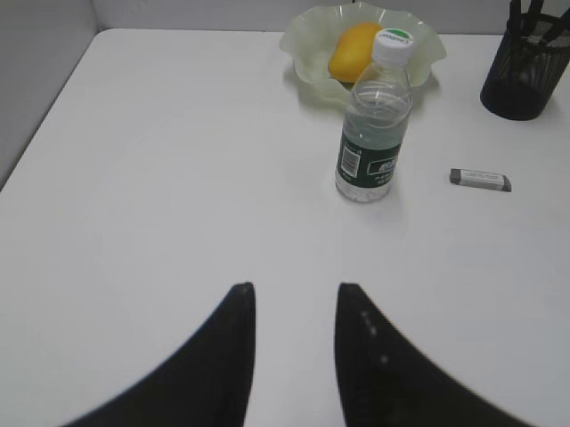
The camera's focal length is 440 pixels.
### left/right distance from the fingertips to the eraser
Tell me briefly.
Should be 184 mm right.

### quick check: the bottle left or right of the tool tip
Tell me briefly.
Easy: right.

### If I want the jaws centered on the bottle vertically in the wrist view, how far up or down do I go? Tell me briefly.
Approximately 12 mm up.

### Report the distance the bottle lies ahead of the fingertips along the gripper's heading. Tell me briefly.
279 mm more.

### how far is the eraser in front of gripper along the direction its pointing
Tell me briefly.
349 mm forward.

